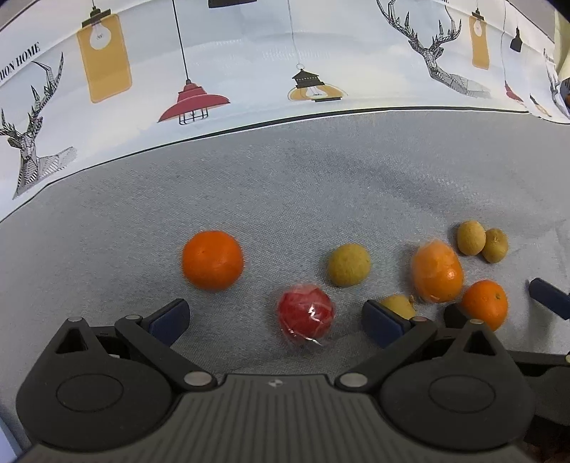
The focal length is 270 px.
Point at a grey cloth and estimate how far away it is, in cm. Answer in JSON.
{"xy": [285, 185], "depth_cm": 19.8}
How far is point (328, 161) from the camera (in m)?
0.210
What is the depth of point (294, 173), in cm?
20.5
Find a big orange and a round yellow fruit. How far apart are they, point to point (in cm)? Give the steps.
Big orange: at (213, 260), depth ≈ 14.5 cm
Round yellow fruit: at (349, 264), depth ≈ 15.0 cm
Difference in the image plane ≈ 7.8 cm
Depth difference = 15.0 - 14.5 = 0.5 cm
Straight-line distance = √(difference in the image plane² + depth difference²) = √(7.8² + 0.5²) = 7.8 cm
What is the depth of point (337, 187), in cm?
19.6
